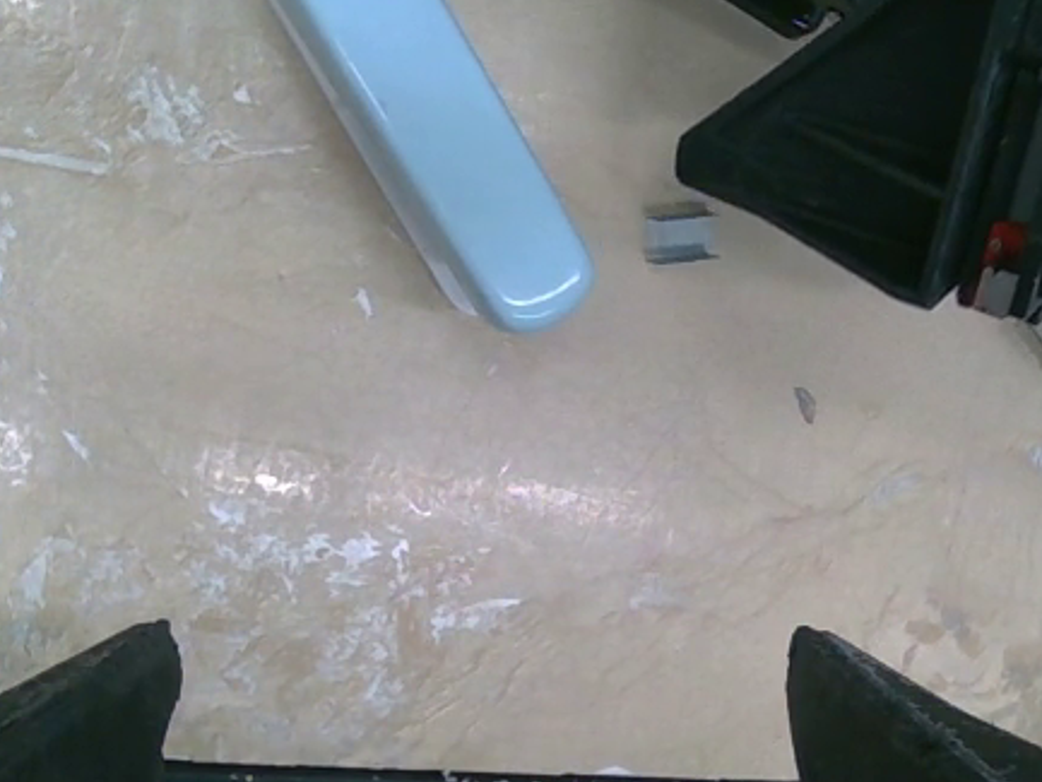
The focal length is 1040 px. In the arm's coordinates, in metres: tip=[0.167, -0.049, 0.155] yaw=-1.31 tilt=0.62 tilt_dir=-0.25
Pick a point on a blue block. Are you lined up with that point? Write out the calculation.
Blue block: at (417, 107)
Going straight down, the gripper lands at: (323, 403)
Offset right in the picture ≈ 0.017 m
Offset up in the picture ≈ 0.075 m
Picture right, in the arm's axes = (cos(yaw), sin(yaw)) = (cos(-1.31), sin(-1.31)) = (0.258, -0.966)
Picture up, in the arm's axes = (-sin(yaw), cos(yaw)) = (0.966, 0.258)
Move = offset right · picture right + offset up · picture up = 0.017 · (0.258, -0.966) + 0.075 · (0.966, 0.258) = (0.077, 0.003) m
Goal = tip + move = (0.167, -0.049) + (0.077, 0.003) = (0.244, -0.046) m
Length of the move = √(0.077² + 0.003²) = 0.077 m
Lined up (within 0.02 m)? 0.077 ≥ 0.02, so no
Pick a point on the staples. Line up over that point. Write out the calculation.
Staples: at (682, 237)
Going straight down, the gripper lands at: (323, 403)
Offset right in the picture ≈ 0.104 m
Offset up in the picture ≈ 0.042 m
Picture right, in the arm's axes = (cos(yaw), sin(yaw)) = (cos(-1.31), sin(-1.31)) = (0.258, -0.966)
Picture up, in the arm's axes = (-sin(yaw), cos(yaw)) = (0.966, 0.258)
Move = offset right · picture right + offset up · picture up = 0.104 · (0.258, -0.966) + 0.042 · (0.966, 0.258) = (0.067, -0.090) m
Goal = tip + move = (0.167, -0.049) + (0.067, -0.090) = (0.234, -0.139) m
Length of the move = √(0.067² + (-0.090)²) = 0.112 m
Lined up to begin with (within 0.02 m)? 0.112 ≥ 0.02, so no
